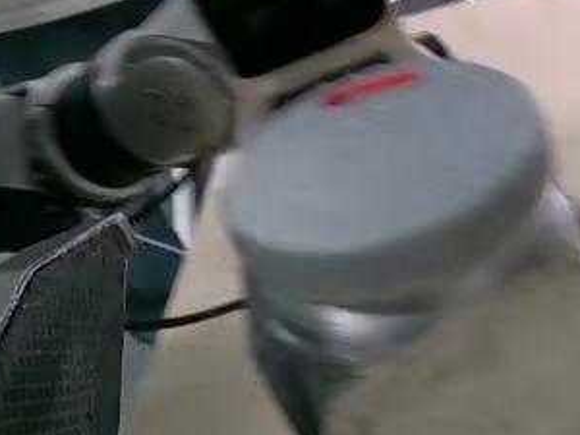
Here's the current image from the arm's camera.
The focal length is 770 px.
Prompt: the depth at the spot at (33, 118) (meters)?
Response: From the lens, the spot at (33, 118) is about 0.341 meters away.

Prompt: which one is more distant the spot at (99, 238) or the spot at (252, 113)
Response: Of the two, the spot at (99, 238) and the spot at (252, 113), the farther is the spot at (252, 113).

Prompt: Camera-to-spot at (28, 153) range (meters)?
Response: Relative to the camera, the spot at (28, 153) sits at a depth of 0.347 meters.

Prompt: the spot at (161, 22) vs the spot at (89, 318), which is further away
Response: Of the two, the spot at (161, 22) and the spot at (89, 318), the farther is the spot at (161, 22).

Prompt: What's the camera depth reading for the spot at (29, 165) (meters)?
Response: The camera's distance to the spot at (29, 165) comes out to 0.348 meters.

